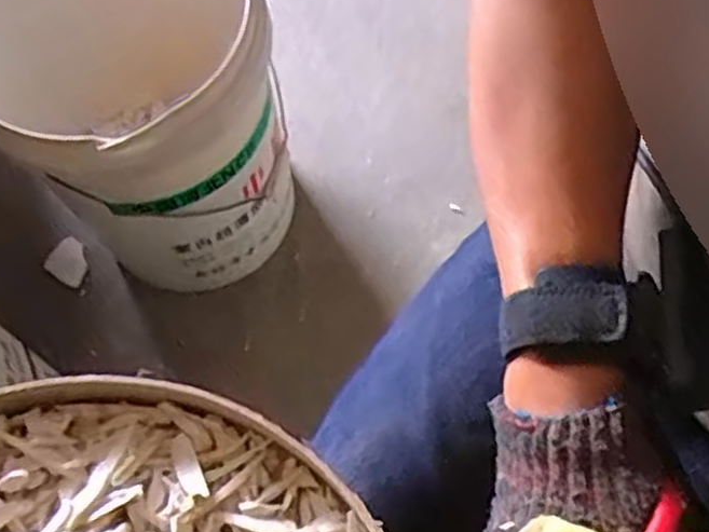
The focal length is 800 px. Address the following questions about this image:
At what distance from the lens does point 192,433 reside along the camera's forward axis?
0.38m

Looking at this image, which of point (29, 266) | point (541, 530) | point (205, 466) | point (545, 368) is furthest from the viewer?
point (29, 266)

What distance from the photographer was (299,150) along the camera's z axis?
105.1cm

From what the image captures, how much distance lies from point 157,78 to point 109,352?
1.097 feet

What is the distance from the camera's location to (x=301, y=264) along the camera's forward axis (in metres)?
1.01

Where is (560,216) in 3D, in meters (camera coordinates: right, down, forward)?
(0.077, -0.018, 0.298)

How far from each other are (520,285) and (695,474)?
0.17 meters

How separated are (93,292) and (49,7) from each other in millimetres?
340

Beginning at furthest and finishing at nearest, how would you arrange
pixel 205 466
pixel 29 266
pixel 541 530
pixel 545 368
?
1. pixel 29 266
2. pixel 205 466
3. pixel 545 368
4. pixel 541 530

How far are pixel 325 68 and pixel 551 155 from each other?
32.96 inches

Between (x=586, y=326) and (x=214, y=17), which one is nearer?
(x=586, y=326)

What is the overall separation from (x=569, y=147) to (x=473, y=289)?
14.6 centimetres

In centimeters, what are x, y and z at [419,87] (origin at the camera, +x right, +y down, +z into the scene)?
(8.8, -23.1, 108.8)

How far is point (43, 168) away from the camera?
2.487ft

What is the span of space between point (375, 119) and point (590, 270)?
811 millimetres

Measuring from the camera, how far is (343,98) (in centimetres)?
108.6

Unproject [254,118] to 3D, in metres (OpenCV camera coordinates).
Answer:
(-0.093, -0.136, 0.785)

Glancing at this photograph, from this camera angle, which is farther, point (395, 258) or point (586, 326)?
point (395, 258)

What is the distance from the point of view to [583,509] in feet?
0.90

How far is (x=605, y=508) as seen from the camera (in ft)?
0.89

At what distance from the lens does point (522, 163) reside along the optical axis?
0.30m

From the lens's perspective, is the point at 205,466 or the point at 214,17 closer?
the point at 205,466

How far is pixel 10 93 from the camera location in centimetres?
88.3
